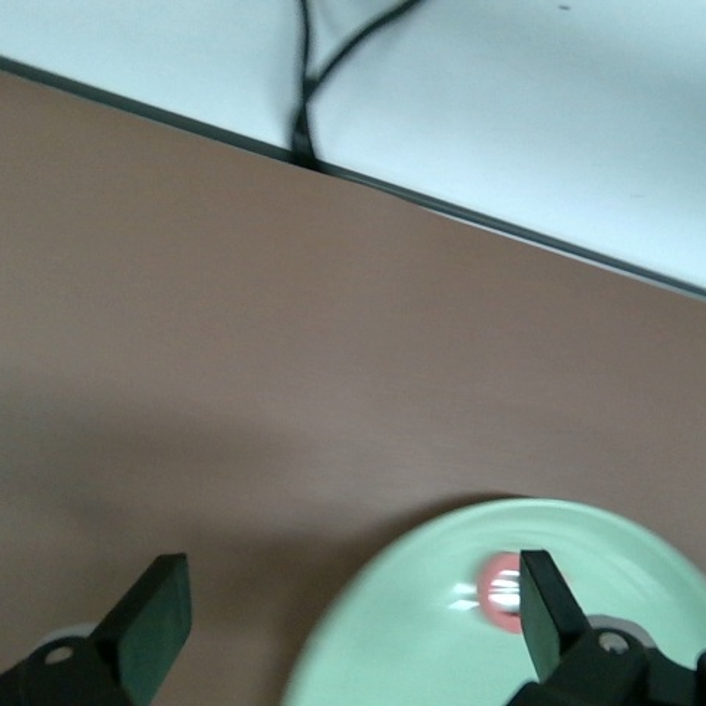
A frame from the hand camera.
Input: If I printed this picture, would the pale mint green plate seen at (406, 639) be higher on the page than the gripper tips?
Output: no
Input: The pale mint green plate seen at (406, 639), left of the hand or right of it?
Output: right
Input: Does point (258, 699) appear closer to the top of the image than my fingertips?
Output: no
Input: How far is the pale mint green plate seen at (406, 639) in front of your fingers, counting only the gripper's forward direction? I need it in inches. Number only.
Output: 2.2
